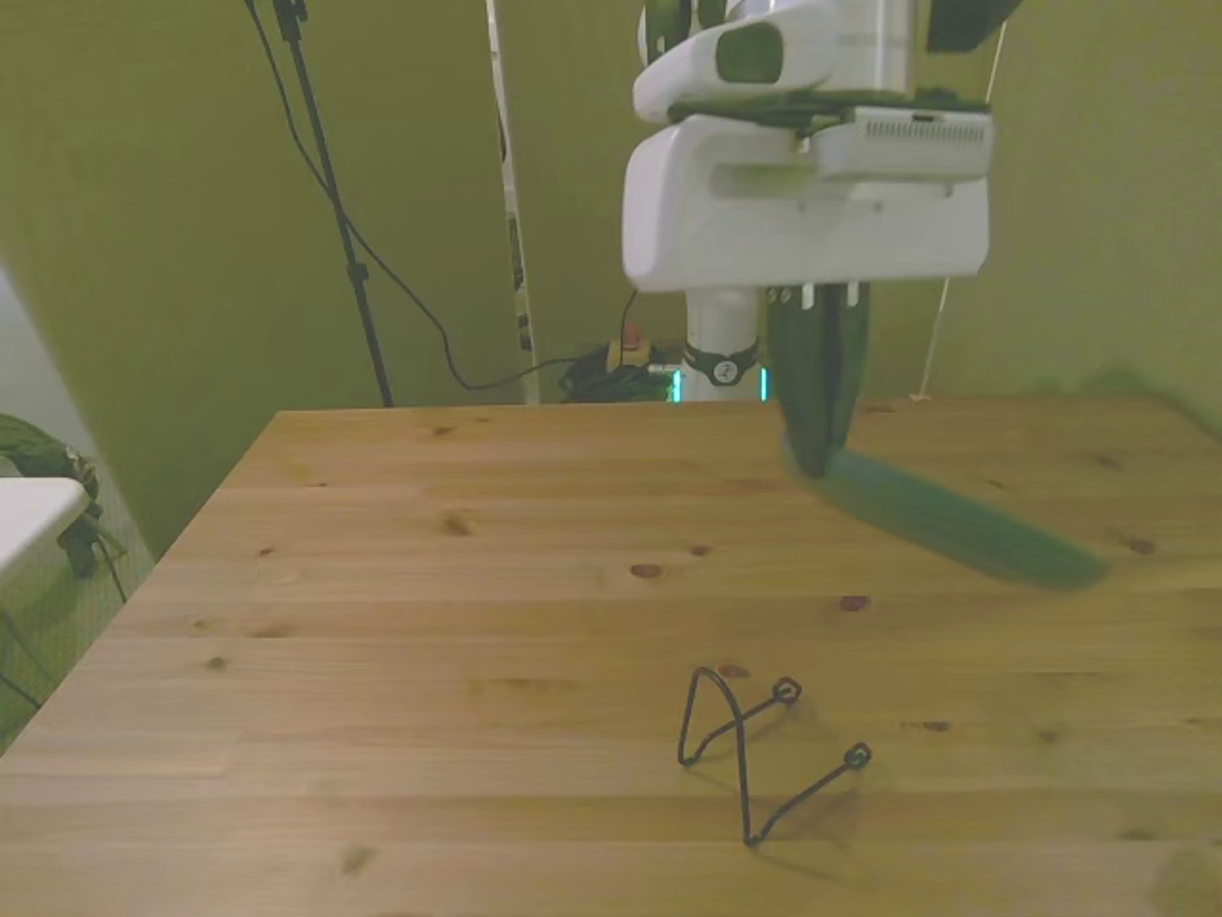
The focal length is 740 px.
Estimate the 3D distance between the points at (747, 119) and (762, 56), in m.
0.024
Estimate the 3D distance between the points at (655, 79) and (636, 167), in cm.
3.6
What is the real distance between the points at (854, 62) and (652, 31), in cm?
50.9
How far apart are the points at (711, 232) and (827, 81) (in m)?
0.077
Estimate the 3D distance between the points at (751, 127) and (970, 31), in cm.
17.9
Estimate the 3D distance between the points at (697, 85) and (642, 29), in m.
0.547
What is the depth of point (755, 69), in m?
0.306
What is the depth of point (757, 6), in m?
0.318
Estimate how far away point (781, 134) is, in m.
0.324
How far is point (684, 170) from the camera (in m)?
0.316
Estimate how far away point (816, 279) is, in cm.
35.5
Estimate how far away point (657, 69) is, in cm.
31.4
